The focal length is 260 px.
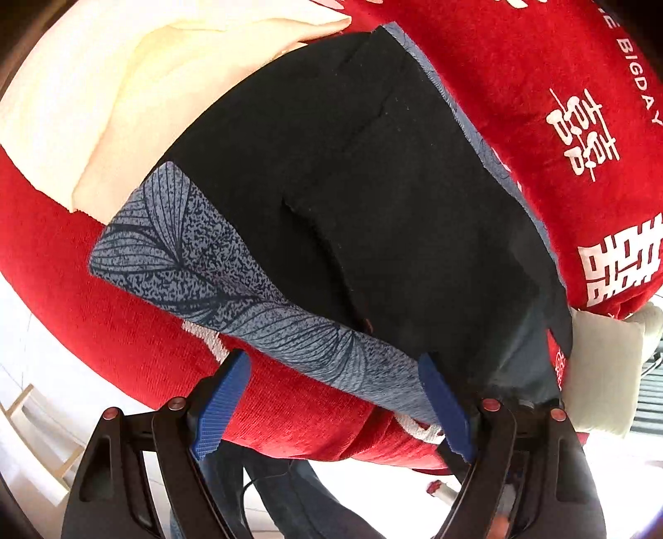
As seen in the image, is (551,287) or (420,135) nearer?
(420,135)

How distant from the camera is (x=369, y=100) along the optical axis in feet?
0.404

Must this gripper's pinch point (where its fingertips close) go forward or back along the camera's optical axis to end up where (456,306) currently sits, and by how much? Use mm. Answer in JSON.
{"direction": "forward", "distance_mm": 31}

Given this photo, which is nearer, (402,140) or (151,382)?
(151,382)

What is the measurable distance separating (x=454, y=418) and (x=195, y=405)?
8.4 centimetres

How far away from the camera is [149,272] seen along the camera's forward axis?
0.061m

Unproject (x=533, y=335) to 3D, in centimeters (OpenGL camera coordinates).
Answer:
(20.0, -5.4, -19.2)

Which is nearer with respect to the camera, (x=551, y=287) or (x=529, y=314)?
(x=529, y=314)

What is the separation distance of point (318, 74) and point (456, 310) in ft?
0.558

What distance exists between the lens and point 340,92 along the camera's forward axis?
0.110 metres

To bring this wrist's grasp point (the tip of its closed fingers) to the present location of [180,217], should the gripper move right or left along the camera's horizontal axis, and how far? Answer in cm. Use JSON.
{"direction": "left", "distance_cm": 4.8}

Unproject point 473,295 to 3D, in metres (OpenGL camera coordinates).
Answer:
(0.105, -0.011, -0.170)

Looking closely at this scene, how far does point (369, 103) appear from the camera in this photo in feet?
0.402

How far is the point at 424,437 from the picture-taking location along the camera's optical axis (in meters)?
0.182

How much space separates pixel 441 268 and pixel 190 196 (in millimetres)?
145

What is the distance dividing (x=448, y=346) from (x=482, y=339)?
1.66 inches

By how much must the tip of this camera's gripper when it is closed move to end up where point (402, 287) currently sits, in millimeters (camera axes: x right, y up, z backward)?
(39, 31, -9)

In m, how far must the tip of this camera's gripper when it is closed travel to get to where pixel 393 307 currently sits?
0.040

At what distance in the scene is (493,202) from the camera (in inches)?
8.54

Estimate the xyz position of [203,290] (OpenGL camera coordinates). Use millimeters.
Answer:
(-40, -3, -72)

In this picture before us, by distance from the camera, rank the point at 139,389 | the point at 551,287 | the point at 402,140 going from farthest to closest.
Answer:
the point at 551,287
the point at 402,140
the point at 139,389

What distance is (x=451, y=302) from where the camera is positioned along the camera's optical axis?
0.160m

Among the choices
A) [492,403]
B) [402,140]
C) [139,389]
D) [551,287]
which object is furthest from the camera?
[551,287]

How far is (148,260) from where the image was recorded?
2.37 inches

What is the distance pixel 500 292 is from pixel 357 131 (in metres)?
0.166

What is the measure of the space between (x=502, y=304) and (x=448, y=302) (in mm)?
66

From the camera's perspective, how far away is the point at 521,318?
17.8 centimetres
